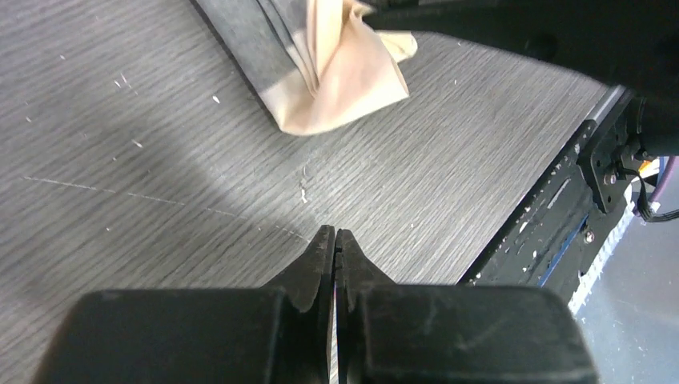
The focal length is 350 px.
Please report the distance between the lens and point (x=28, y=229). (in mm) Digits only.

114

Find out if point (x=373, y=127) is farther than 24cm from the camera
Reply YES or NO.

NO

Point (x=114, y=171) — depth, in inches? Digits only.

4.9

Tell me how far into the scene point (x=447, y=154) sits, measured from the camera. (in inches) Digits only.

8.4

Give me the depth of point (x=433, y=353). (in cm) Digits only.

3.0

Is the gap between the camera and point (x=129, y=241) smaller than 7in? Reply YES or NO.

YES

